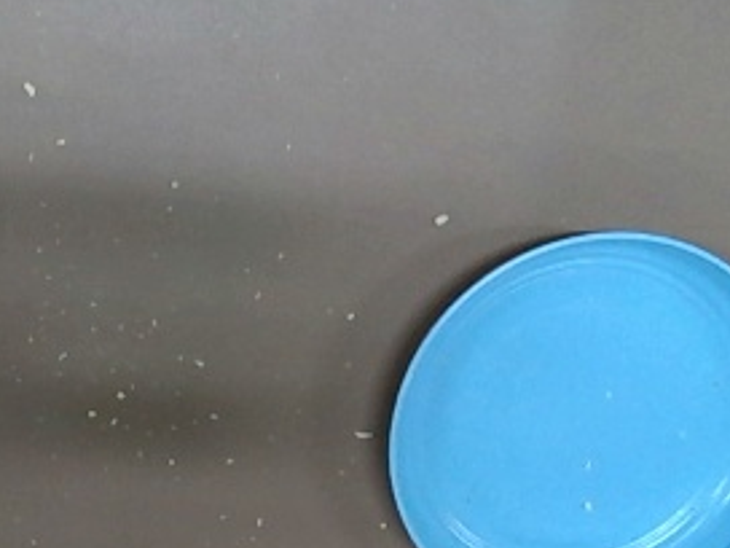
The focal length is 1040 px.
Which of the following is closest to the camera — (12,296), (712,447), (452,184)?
(12,296)

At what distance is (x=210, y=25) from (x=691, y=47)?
21.9cm

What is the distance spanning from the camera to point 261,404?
1.646 feet

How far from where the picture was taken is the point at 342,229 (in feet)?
1.609

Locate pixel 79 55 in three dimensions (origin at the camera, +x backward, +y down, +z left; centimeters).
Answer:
(-44.9, -9.6, 12.6)

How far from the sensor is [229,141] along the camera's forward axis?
18.53 inches

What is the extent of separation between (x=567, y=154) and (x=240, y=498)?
22.6 centimetres

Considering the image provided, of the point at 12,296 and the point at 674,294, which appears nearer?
the point at 12,296

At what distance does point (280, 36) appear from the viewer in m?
0.466

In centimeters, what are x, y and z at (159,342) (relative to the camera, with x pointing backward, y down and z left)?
(-48.5, 3.2, 9.7)

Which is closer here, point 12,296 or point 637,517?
point 12,296

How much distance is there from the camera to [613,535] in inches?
21.52

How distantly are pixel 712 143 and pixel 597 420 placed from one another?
0.463ft

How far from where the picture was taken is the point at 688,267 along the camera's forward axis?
1.683ft

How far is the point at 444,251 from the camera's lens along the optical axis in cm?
50.3

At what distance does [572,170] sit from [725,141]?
0.073 metres

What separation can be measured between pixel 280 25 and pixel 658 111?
0.180 meters

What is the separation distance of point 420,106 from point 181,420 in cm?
18.5

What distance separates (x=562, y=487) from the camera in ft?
1.757

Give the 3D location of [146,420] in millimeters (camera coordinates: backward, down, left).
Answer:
(-492, 71, 106)

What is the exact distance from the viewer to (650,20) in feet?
1.633

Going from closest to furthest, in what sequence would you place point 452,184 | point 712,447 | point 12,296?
1. point 12,296
2. point 452,184
3. point 712,447
